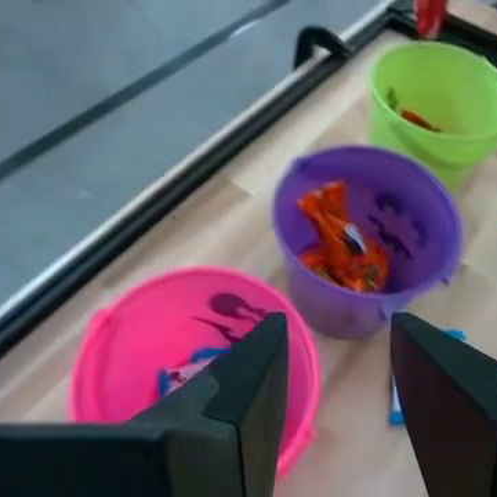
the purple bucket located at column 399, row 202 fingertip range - 31.5 centimetres
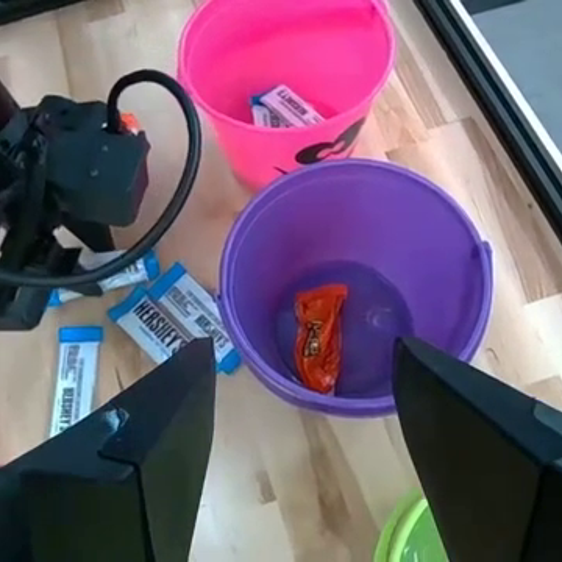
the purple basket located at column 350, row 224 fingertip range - 25.5 centimetres
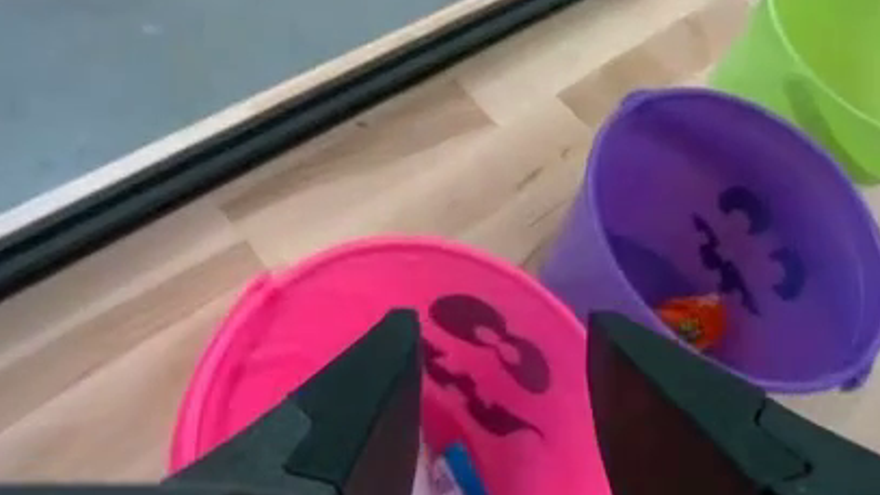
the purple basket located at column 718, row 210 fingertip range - 30.5 centimetres
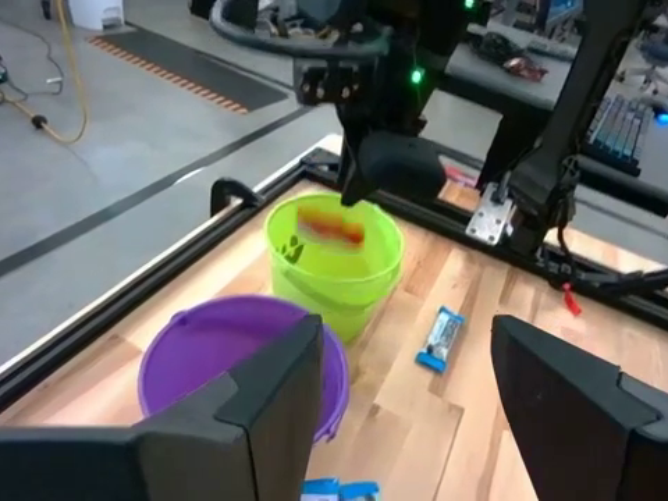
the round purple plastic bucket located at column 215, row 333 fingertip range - 30.9 centimetres
